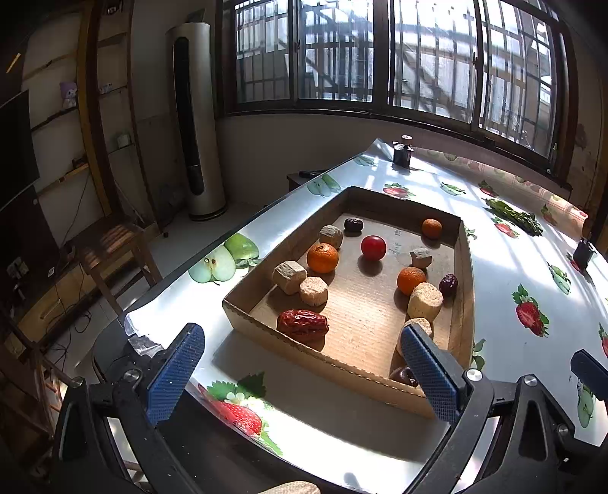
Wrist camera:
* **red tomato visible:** Yes.
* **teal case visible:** No.
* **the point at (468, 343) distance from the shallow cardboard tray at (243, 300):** 20.6 cm.
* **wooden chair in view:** Yes.
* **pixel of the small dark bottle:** (403, 152)
